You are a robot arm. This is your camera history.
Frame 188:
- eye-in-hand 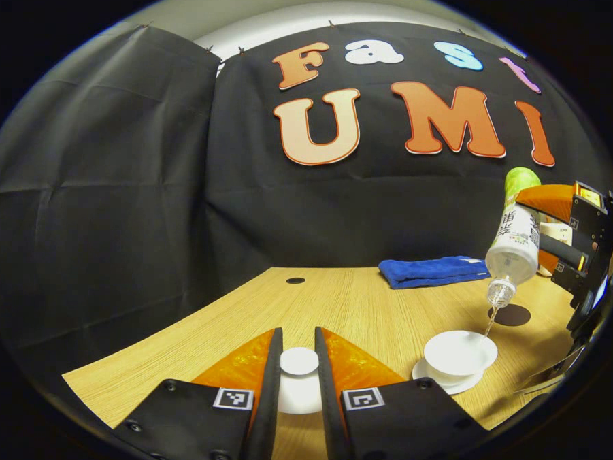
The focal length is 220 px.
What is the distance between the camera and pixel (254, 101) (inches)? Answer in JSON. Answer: {"answer_in": 30.4}
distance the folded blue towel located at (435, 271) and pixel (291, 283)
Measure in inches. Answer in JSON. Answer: {"answer_in": 16.8}
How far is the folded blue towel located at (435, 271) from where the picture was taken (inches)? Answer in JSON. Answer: {"answer_in": 20.6}
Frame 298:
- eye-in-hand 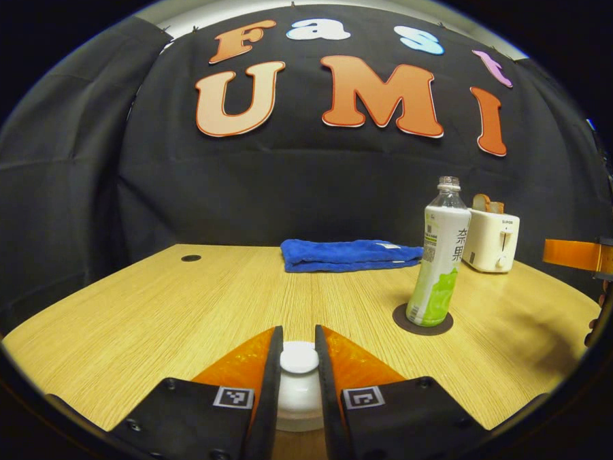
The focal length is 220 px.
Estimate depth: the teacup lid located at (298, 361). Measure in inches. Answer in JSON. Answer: {"answer_in": 3.9}
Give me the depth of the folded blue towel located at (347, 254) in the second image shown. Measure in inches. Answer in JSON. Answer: {"answer_in": 21.2}
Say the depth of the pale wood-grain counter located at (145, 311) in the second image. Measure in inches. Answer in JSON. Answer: {"answer_in": 10.4}
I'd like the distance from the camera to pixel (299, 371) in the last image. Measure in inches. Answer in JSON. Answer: {"answer_in": 3.5}
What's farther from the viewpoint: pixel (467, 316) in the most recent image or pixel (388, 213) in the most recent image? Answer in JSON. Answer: {"answer": "pixel (388, 213) in the most recent image"}
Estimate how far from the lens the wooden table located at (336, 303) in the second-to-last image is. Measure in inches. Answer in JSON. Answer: {"answer_in": 18.7}
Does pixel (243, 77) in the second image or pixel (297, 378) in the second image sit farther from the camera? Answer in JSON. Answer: {"answer": "pixel (243, 77) in the second image"}
